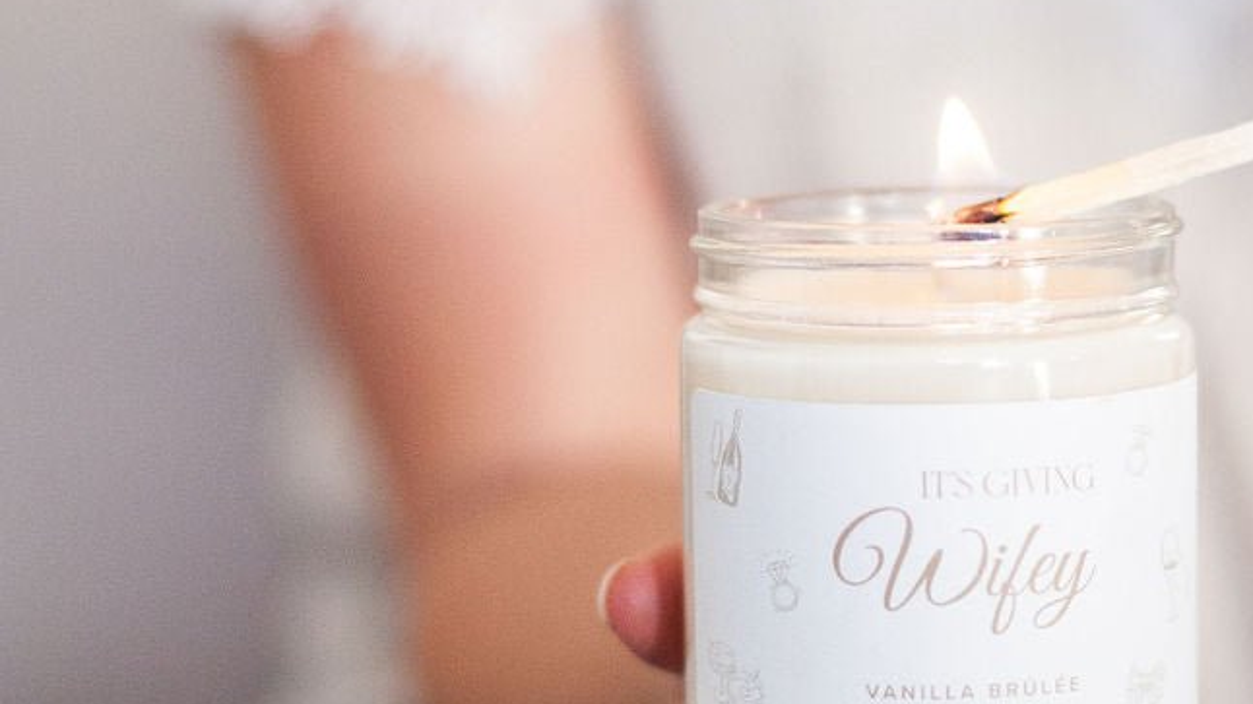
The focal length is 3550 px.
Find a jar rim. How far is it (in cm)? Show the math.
Location: (914, 229)
Edges: (699, 229), (1176, 229)
Span in pixels = 1176 - 699 = 477 px
Actual span ≈ 6.7 cm
Distance from the camera = focal length * actual span / span in pixels = 3550 * 6.7 / 477 = 49.9 cm
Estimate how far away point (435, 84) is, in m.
0.728
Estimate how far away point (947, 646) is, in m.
0.483
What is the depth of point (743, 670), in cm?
49.5
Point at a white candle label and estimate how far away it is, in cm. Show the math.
Location: (941, 582)
Edges: (691, 592), (1191, 578)
Span in pixels = sqrt((1191 - 691)^2 + (592 - 578)^2) = 500 px
Actual span ≈ 6.9 cm
Distance from the camera = focal length * actual span / span in pixels = 3550 * 6.9 / 500 = 49.0 cm
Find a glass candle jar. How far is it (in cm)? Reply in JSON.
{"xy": [939, 536], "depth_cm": 48.1}
